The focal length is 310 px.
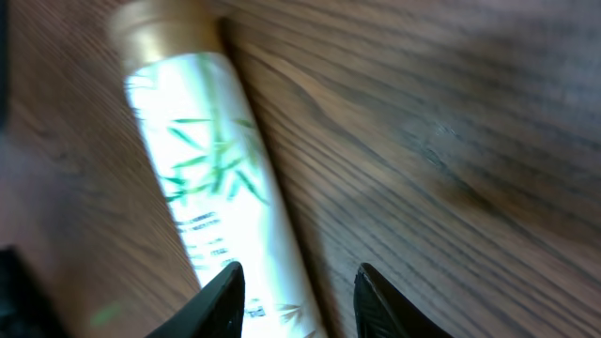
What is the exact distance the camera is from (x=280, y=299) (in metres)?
0.140

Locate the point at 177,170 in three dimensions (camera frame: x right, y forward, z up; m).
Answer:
(-0.051, 0.130, -0.001)

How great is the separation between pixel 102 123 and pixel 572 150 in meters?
0.280

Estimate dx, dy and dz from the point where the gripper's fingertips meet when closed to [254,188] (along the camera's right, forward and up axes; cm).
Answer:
(-1.9, 4.1, 2.6)

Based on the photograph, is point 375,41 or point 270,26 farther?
point 270,26

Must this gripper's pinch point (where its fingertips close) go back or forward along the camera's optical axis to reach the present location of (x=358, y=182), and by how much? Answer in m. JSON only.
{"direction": "forward", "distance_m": 0.043}

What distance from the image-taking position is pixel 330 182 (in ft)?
0.476

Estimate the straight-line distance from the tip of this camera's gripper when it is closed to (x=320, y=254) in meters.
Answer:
0.061

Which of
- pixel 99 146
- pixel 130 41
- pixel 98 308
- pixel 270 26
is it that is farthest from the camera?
pixel 98 308

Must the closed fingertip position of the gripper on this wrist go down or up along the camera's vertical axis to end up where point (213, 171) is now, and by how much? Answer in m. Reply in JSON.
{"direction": "up", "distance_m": 0.033}

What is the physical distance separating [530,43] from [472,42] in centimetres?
1.7

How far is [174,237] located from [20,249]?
298 millimetres

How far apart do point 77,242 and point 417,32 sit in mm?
333

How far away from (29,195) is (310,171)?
35.0cm

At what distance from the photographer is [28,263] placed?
359 millimetres

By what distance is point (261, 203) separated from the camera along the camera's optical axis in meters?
0.138

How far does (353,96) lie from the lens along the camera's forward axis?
0.133 metres

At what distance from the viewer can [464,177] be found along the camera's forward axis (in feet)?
0.381

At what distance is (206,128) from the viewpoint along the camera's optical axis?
128 millimetres

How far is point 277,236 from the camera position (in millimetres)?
142

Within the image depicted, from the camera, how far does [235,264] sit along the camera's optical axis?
0.297 ft

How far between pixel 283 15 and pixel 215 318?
0.131 meters

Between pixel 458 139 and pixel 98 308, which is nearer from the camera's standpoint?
pixel 458 139

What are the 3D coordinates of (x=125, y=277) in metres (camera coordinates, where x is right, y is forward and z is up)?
(-0.145, 0.254, -0.092)

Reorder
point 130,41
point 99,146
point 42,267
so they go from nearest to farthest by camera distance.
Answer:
point 130,41
point 99,146
point 42,267

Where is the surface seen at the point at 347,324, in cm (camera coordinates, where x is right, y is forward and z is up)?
(2.5, 15.2, -7.8)

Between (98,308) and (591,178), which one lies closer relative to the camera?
(591,178)
